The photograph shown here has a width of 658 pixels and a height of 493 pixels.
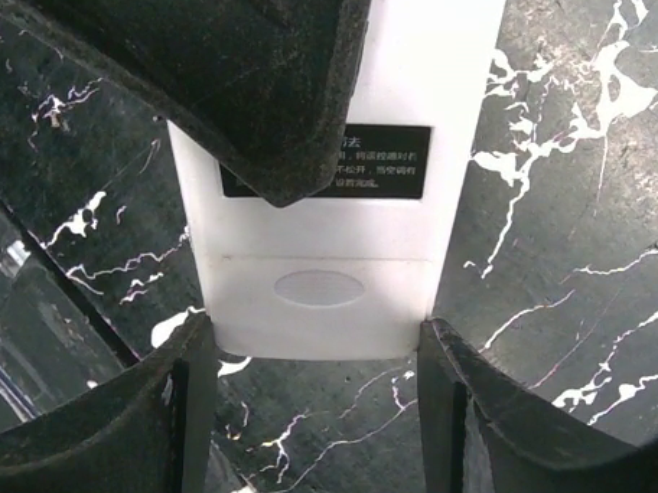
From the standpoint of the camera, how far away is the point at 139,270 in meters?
0.29

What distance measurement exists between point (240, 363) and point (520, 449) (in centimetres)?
24.0

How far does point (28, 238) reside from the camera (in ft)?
1.00

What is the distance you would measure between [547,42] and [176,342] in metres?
0.18

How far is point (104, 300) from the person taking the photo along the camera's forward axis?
30.2cm

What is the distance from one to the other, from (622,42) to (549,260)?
0.286ft

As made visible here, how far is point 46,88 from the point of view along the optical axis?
0.913 ft

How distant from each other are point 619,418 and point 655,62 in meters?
0.15

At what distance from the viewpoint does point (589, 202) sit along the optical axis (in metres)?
0.24

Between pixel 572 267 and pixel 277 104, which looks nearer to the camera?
pixel 277 104

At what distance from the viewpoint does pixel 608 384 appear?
26.2 centimetres

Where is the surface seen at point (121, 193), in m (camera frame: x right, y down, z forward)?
(-0.093, -0.024, 0.284)

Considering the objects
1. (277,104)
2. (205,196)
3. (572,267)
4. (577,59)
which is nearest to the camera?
(277,104)

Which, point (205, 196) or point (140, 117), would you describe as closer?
point (205, 196)

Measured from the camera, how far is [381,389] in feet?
0.93

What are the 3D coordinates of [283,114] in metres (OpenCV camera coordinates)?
(-0.007, -0.019, 0.093)

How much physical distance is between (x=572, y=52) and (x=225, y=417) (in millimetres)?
223

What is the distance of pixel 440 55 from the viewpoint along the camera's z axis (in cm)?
9.4

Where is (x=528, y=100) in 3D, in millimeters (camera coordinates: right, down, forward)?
(77, -56, 238)

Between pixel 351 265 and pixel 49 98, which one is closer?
pixel 351 265

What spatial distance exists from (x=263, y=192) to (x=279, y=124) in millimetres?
14

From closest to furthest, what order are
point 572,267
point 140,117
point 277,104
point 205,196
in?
point 277,104 < point 205,196 < point 572,267 < point 140,117

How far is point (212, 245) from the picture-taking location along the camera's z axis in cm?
12.9
